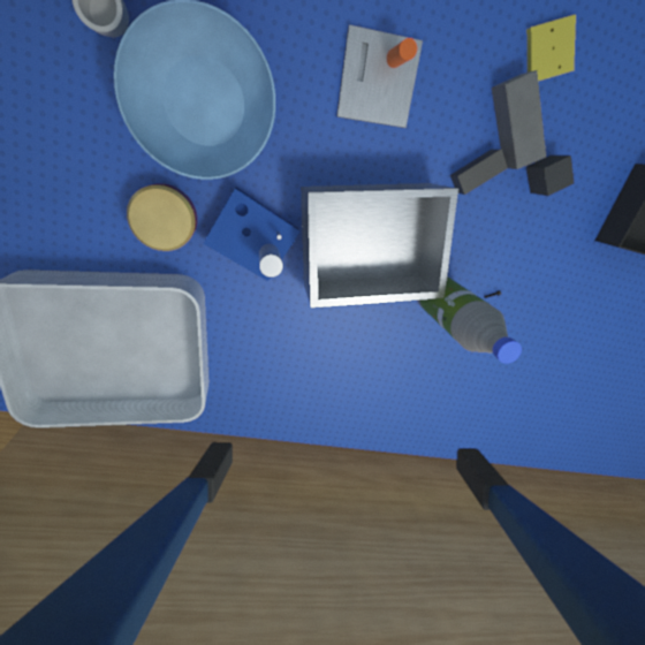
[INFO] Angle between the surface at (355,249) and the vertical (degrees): 90
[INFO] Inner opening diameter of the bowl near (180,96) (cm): 16.9
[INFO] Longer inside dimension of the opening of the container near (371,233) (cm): 17.8
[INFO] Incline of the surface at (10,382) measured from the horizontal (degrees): 90
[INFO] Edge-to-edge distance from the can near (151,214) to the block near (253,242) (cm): 1.7
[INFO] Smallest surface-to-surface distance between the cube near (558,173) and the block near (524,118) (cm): 1.2
